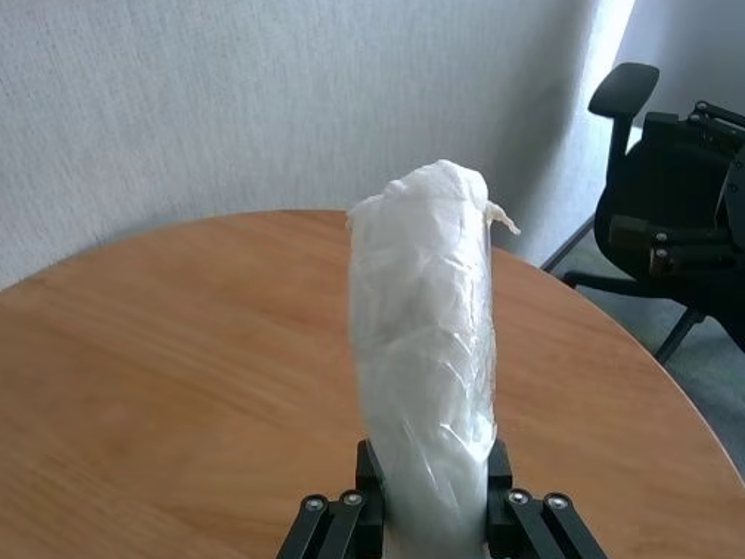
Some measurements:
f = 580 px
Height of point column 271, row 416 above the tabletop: 0 inches.
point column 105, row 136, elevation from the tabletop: 3 inches.
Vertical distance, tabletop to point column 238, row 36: 5 inches.
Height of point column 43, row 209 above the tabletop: 2 inches.
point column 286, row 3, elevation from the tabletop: 5 inches.
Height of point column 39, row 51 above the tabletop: 6 inches.
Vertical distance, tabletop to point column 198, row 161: 1 inch.
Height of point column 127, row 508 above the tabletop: 0 inches.
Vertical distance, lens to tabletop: 13 inches.
